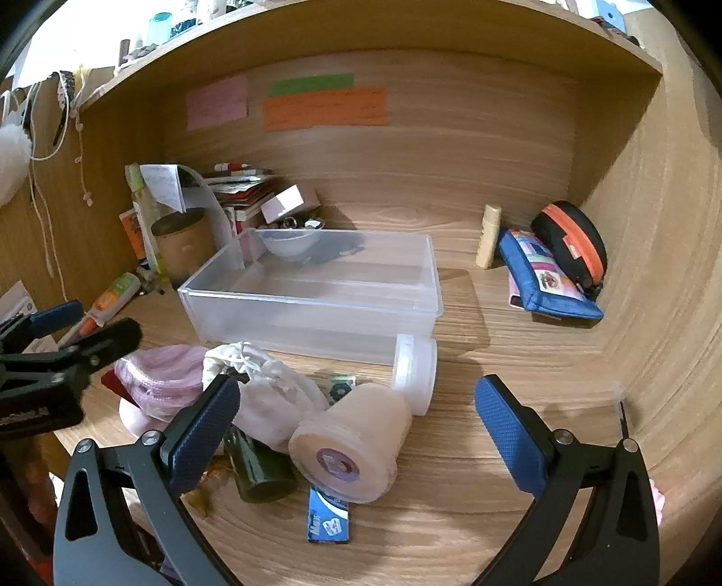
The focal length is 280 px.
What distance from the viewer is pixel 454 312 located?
32.8 cm

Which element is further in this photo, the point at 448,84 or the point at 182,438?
the point at 448,84

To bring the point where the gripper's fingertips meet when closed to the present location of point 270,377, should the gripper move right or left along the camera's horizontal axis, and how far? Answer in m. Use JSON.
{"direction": "left", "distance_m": 0.055}

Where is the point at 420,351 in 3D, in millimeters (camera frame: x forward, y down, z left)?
(194, 37, -46)

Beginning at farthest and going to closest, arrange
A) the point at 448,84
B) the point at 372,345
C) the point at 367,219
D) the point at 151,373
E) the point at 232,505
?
the point at 367,219, the point at 448,84, the point at 372,345, the point at 151,373, the point at 232,505

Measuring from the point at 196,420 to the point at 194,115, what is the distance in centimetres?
56.4

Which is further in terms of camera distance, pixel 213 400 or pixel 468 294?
pixel 468 294

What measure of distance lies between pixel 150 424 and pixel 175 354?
0.254 feet

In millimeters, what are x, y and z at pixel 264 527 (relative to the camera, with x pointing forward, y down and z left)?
(137, 157, 64)

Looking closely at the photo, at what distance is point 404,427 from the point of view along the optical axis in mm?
164

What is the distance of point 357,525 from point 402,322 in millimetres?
160

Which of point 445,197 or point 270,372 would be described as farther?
point 445,197

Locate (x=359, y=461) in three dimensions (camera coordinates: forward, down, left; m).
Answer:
(0.131, 0.086, -0.002)

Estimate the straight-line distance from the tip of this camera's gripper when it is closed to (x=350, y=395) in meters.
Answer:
0.054

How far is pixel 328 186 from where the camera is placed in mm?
437

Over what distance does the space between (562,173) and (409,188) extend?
26.6 cm

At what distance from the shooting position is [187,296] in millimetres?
246

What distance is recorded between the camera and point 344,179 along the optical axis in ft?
1.398

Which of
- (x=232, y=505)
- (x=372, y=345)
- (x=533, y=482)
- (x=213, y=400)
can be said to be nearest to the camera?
(x=533, y=482)

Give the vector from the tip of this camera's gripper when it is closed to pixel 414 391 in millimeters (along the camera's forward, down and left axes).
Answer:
(52, 26, -38)

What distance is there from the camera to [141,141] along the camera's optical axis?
0.358m

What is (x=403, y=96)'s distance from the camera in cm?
32.8

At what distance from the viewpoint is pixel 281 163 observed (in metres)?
0.426

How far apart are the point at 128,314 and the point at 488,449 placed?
1.649 feet

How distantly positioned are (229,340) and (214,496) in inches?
6.74

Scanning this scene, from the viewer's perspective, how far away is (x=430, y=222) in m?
0.439

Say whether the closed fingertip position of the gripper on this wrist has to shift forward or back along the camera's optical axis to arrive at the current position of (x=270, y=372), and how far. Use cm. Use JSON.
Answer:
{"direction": "forward", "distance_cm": 3.9}
